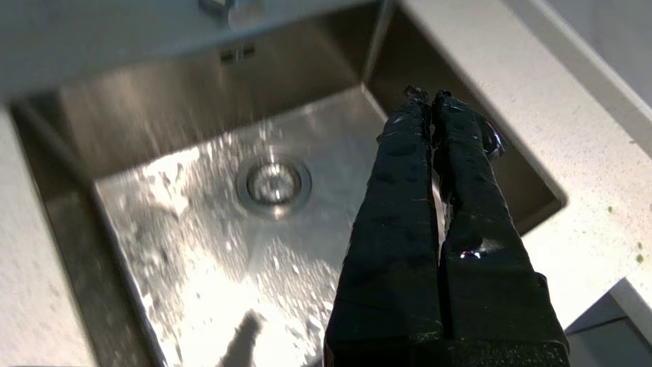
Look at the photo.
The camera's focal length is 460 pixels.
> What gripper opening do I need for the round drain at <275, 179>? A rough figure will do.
approximately 108 mm
